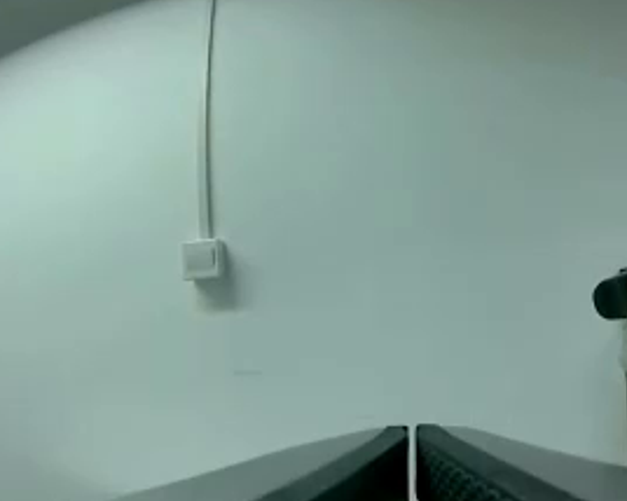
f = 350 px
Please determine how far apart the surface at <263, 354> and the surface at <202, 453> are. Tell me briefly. Just about 30.1 cm.
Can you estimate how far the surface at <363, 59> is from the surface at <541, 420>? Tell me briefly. Roughly 101.2 cm.
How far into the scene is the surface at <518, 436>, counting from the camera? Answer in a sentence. The camera is 67.5 cm from the surface at <518, 436>.
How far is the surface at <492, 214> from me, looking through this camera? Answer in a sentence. Its depth is about 74.5 cm.
